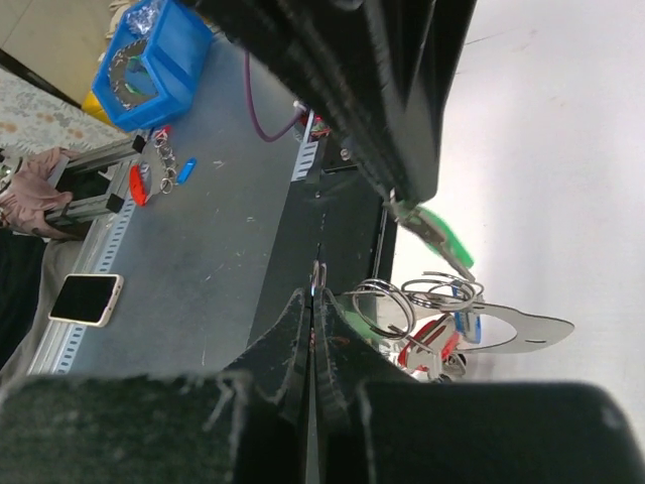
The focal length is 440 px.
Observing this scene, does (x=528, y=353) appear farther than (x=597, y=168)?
No

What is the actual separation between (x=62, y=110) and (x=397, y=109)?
264.7 centimetres

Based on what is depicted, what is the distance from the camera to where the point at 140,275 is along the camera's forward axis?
630 mm

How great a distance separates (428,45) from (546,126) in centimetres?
31.5

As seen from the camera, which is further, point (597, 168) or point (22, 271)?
point (22, 271)

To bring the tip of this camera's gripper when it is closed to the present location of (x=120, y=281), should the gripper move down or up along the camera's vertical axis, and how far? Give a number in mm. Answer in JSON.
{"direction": "down", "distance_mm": 40}

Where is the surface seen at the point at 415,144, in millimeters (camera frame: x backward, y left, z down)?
(-131, -28, -29)

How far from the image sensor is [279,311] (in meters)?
0.458

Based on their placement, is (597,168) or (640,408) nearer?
(640,408)

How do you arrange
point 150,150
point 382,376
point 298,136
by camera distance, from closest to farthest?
point 382,376 → point 298,136 → point 150,150

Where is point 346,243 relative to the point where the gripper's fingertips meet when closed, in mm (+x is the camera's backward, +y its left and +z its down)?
(-302, -27, -17)

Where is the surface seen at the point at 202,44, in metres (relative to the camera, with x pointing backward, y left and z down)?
(-0.815, 0.227, -0.371)

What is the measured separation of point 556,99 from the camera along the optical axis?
0.395m

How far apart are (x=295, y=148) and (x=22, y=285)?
0.693 metres

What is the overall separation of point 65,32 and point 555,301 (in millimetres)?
2880

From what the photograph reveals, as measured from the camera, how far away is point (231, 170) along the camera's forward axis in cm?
62.0

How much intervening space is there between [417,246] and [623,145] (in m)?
0.180

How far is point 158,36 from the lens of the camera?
28.50 inches

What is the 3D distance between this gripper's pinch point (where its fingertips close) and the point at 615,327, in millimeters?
252

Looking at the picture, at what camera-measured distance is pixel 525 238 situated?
354 millimetres

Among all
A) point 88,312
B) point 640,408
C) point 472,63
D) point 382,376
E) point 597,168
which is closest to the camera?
point 382,376

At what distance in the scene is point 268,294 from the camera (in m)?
0.477

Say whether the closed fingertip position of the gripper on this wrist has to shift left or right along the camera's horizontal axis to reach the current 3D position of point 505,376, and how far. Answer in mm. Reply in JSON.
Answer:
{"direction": "right", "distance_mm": 137}

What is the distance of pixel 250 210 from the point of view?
56.0 centimetres

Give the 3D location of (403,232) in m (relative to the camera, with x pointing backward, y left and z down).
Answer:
(-0.419, -0.078, -0.009)

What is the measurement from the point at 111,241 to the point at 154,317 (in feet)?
0.731

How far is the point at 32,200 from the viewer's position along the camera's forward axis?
0.855 m
